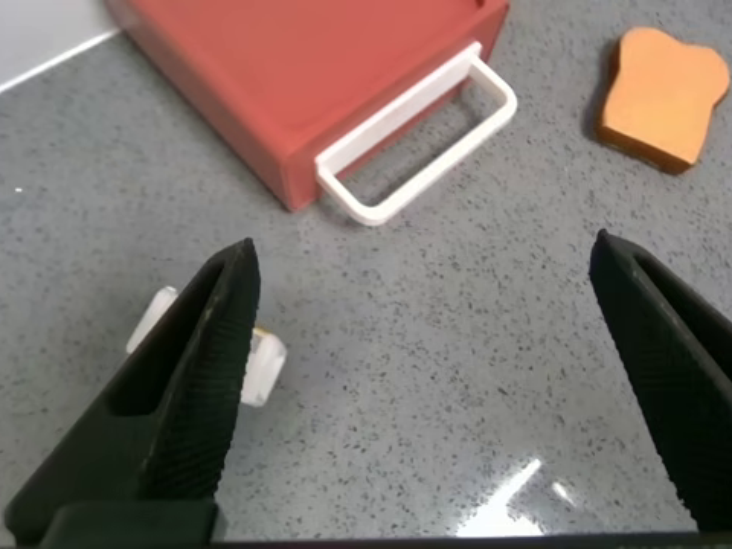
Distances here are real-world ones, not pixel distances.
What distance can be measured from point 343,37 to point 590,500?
33.4 cm

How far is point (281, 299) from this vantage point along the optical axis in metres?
0.335

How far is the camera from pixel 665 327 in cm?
8.9

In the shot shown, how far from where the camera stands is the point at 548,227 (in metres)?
0.361

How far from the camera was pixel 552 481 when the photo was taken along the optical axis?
0.307 metres

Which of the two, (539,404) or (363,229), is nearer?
(539,404)

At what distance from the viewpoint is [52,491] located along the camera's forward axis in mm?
64

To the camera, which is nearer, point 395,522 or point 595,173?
point 395,522

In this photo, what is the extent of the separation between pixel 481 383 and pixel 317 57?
0.235m

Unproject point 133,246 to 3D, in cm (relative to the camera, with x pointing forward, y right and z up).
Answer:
(34.1, -15.8, 1.9)

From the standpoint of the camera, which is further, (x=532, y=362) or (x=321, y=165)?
(x=532, y=362)

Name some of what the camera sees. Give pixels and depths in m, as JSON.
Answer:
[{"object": "drawer", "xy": [304, 69], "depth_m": 0.307}]

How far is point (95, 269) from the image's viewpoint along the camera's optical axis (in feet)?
1.101

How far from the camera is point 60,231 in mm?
343

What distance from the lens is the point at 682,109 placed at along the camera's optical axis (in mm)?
375

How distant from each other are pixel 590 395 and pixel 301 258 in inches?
8.57

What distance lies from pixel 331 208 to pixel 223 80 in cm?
11.0

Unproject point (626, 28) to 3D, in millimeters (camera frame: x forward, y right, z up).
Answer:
(427, 233, 220)
